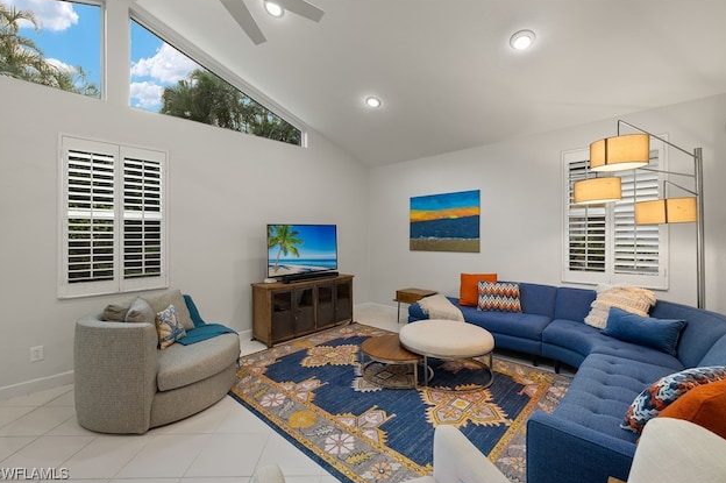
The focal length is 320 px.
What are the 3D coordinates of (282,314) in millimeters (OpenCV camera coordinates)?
(-1013, 915, 4056)

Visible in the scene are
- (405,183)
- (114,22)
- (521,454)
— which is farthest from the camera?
(405,183)

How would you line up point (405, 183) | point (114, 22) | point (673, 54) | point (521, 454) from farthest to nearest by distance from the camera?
point (405, 183) → point (114, 22) → point (673, 54) → point (521, 454)

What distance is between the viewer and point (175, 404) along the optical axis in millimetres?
2323

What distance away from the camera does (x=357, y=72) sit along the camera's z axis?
3.63m

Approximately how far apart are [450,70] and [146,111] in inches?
129

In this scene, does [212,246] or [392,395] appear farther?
[212,246]

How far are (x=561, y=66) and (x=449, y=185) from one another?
2145mm

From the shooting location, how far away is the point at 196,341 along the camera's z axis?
2815 mm

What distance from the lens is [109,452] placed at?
2.03 m

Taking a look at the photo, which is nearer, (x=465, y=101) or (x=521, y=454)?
(x=521, y=454)

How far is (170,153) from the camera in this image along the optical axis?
12.0 feet

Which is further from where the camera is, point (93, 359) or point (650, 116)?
point (650, 116)

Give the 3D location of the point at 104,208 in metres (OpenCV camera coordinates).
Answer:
(-2.55, -0.32, 3.18)

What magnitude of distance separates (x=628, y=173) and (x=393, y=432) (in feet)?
11.6

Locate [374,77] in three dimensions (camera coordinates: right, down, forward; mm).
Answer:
(124, -1859, 3664)

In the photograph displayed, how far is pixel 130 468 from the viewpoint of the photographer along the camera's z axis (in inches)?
74.3

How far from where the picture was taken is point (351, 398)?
105 inches

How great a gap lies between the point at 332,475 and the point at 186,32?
4516 mm

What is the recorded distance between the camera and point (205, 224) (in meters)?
3.93

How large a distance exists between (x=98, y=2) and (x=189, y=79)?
976 mm

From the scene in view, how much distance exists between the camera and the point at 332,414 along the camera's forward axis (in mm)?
2439

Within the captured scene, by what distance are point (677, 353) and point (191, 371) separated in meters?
3.70
